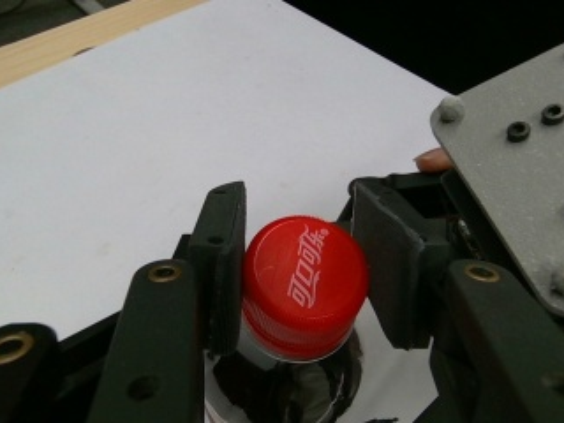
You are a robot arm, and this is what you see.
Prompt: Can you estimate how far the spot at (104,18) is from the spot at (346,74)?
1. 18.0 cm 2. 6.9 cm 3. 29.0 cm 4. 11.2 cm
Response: 3

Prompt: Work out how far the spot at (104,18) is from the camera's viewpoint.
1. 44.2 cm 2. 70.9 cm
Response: 1

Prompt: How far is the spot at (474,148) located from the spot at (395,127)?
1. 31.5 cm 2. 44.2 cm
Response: 1

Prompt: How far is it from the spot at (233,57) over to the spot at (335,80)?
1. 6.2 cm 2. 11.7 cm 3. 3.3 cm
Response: 2

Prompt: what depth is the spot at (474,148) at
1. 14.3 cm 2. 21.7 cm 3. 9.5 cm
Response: 3

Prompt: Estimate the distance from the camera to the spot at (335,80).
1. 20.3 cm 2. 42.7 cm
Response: 2

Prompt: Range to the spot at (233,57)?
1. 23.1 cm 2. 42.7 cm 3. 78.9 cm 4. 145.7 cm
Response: 2

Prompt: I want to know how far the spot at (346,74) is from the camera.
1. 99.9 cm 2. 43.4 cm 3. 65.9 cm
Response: 2

